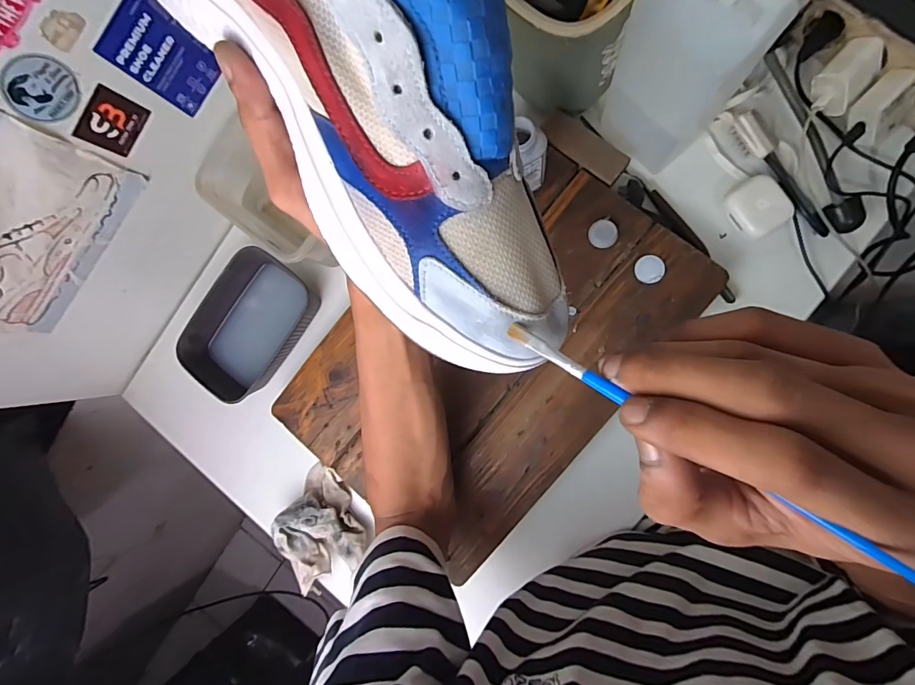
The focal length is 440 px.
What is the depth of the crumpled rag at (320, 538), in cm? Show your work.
Opposite edges: (307, 474), (355, 571)
Physical size: about 12.5 cm
Size in pixels = sqrt((355 - 307)^2 + (571 - 474)^2) = 108 px
Depth = focal length * physical size / size in pixels = 440 * 12.5 / 108 = 50.9 cm
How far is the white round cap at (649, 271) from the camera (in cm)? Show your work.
Opposite edges: (633, 269), (666, 269)
Physical size: about 3.1 cm
Size in pixels = 666 - 633 = 33 px
Depth = focal length * physical size / size in pixels = 440 * 3.1 / 33 = 41.3 cm
